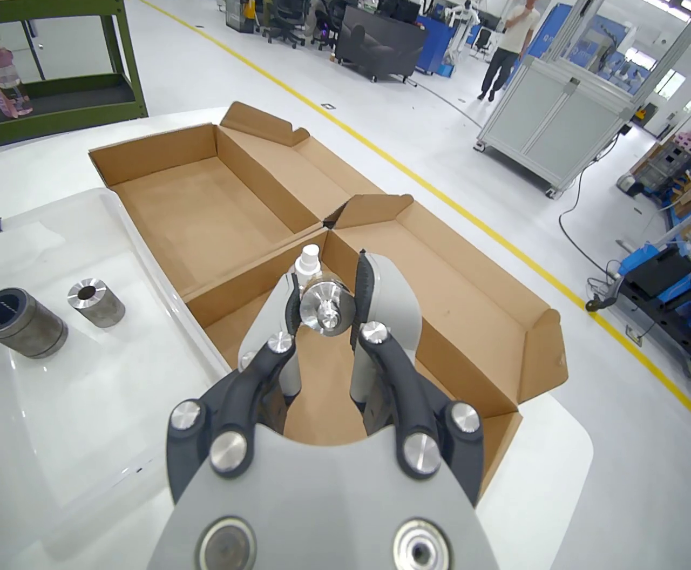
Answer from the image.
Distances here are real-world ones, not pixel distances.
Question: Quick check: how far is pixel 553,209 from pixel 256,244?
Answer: It comes to 259cm.

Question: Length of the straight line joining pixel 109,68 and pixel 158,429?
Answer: It comes to 221cm.

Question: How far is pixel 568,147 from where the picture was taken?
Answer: Estimated at 189cm.

